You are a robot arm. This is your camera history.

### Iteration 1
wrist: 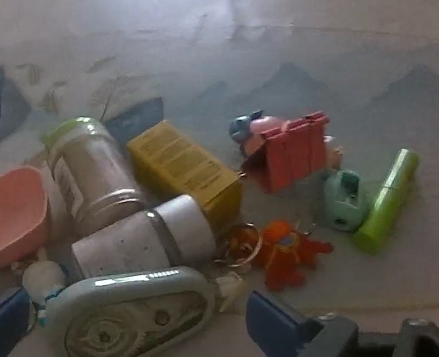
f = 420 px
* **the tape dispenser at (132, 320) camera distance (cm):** 18.1
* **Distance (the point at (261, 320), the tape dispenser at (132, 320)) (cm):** 8.4

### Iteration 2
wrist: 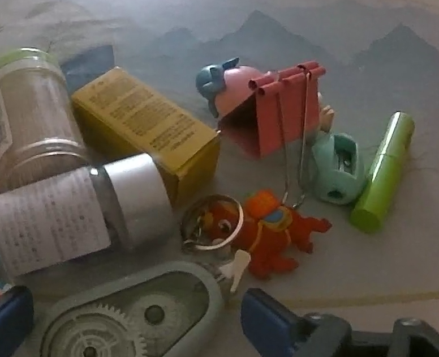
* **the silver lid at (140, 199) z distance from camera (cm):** 15.5
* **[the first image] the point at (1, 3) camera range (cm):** 49.7
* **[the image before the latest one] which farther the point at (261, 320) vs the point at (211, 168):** point at (211, 168)
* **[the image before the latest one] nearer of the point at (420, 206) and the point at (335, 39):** point at (420, 206)
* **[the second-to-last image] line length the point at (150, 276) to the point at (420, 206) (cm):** 18.2
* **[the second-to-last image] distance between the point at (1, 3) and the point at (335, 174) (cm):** 50.4
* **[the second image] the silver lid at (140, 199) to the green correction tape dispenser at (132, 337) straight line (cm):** 5.2
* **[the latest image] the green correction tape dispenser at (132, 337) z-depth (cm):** 14.7
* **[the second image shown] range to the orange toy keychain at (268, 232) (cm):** 18.0
